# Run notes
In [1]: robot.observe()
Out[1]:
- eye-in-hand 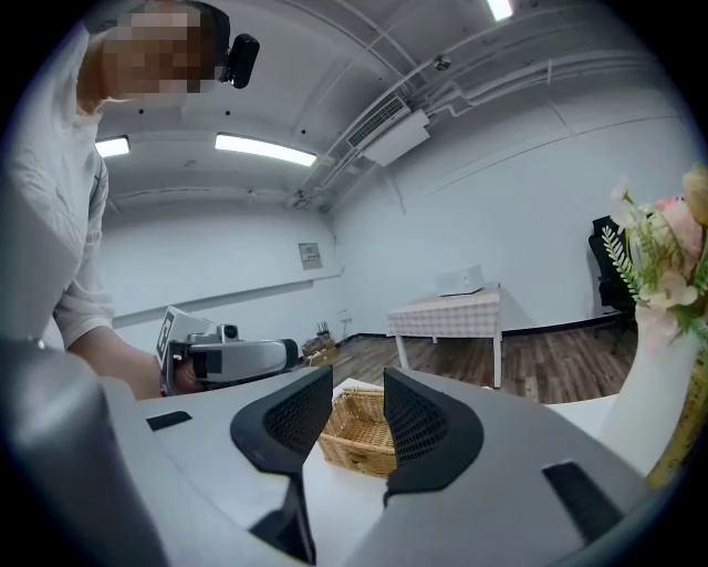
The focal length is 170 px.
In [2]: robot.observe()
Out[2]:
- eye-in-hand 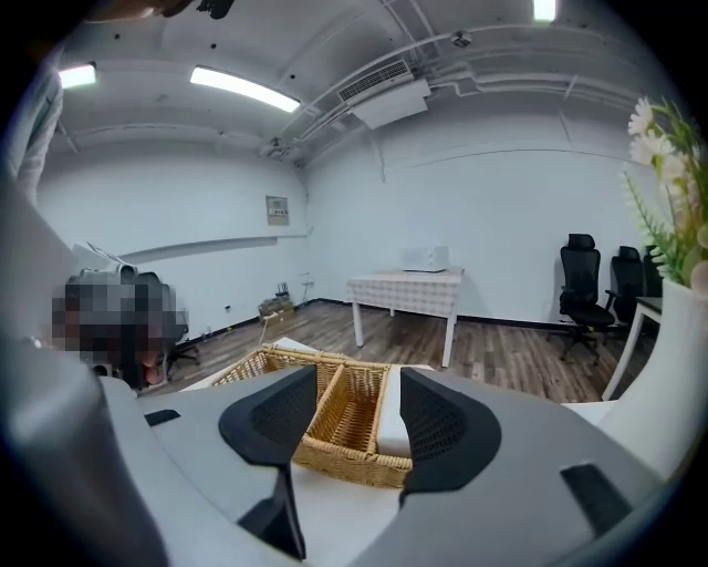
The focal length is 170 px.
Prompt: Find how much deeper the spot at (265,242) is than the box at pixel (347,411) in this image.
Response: 7.9 ft

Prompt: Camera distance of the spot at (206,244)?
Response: 6.3 ft

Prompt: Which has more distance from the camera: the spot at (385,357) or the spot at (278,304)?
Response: The spot at (278,304)

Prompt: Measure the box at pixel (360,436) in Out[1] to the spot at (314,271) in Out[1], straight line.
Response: 10.1 ft

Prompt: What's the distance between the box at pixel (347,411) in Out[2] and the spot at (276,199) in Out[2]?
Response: 10.8 ft

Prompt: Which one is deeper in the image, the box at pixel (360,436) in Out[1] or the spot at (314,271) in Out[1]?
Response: The spot at (314,271) in Out[1]

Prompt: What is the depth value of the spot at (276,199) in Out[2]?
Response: 8.7 ft

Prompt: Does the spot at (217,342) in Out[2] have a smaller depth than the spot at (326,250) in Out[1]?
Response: Yep

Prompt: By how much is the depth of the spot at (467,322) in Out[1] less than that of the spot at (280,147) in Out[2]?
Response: 3.5 ft

